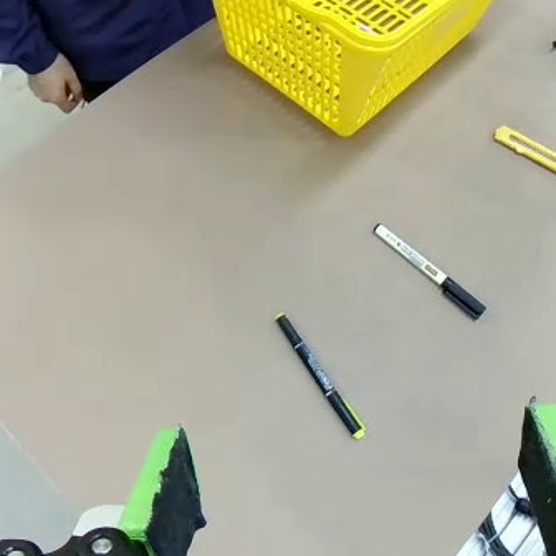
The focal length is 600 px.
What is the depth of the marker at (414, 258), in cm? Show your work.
Physical size ≈ 13.7 cm
Edges: (375, 226), (481, 314)
Apparent size = sqrt((481 - 375)^2 + (314 - 226)^2) = 138 px
Depth = focal length * physical size / apparent size = 600 * 13.7 / 138 = 59.6 cm
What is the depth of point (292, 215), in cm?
60.4
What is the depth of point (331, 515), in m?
0.479
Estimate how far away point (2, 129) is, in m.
1.659
